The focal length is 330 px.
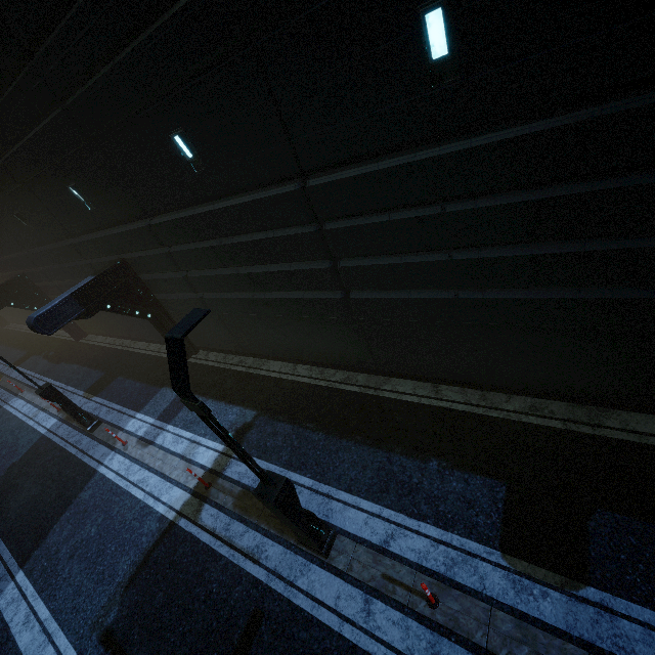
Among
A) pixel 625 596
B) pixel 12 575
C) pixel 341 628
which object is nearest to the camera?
pixel 625 596

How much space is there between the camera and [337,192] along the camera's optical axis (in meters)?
6.38

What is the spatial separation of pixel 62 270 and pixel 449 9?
61.0 ft

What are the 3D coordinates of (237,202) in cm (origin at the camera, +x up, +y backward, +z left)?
(296, -774, 212)

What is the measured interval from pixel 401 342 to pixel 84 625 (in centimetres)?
992

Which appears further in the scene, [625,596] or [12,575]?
[12,575]

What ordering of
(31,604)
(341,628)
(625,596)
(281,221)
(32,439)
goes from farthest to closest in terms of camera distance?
(32,439), (31,604), (281,221), (341,628), (625,596)

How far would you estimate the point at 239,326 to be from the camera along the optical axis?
12188mm

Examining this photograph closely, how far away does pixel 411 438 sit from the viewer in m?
8.07

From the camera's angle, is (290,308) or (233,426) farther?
(233,426)

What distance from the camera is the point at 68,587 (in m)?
8.28

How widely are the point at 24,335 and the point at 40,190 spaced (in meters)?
21.7

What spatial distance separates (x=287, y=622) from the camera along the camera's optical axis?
615 centimetres

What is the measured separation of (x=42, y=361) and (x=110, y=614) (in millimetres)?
19469

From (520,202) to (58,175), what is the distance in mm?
13470

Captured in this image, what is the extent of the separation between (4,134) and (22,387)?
1497cm

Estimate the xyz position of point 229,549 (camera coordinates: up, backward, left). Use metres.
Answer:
(-5.13, -7.58, 2.26)

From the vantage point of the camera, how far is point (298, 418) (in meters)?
9.86

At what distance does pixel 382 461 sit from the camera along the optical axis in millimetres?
7902

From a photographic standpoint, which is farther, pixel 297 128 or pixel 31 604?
pixel 31 604

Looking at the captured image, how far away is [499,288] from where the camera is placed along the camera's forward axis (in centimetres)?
625

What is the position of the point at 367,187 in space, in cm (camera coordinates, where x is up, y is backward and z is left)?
(257, -602, -74)

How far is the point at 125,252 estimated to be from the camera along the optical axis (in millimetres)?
11969
